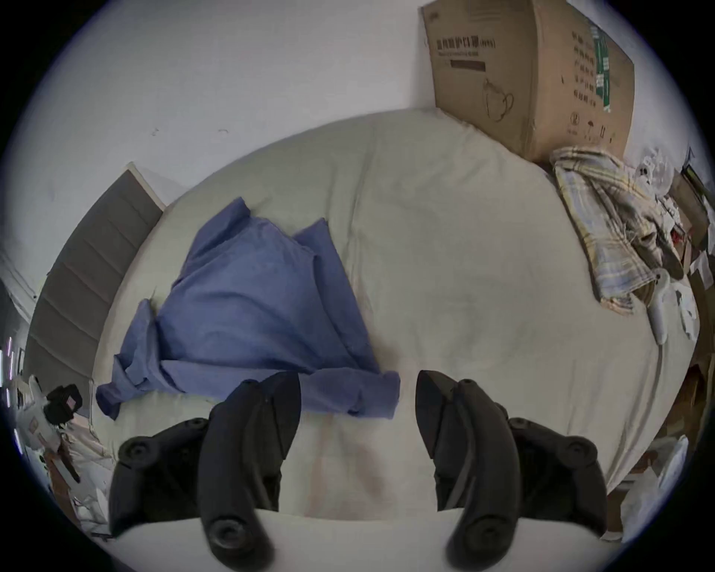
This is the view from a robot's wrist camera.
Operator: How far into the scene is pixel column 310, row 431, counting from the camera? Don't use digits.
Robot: sixteen centimetres
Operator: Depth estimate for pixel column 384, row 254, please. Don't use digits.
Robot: twenty-five centimetres
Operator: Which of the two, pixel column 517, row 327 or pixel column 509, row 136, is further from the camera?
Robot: pixel column 509, row 136
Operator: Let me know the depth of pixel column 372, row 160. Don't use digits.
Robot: forty centimetres
